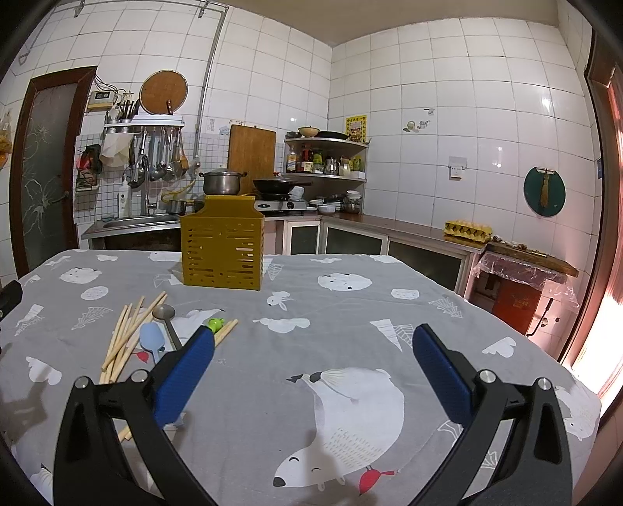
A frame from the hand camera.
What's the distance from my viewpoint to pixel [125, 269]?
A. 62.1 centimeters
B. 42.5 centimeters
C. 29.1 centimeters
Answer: B
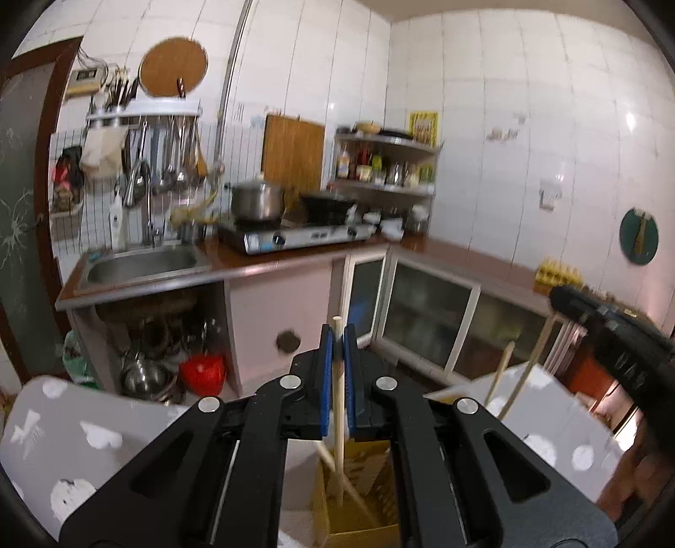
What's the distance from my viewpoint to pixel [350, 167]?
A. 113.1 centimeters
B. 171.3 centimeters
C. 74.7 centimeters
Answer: B
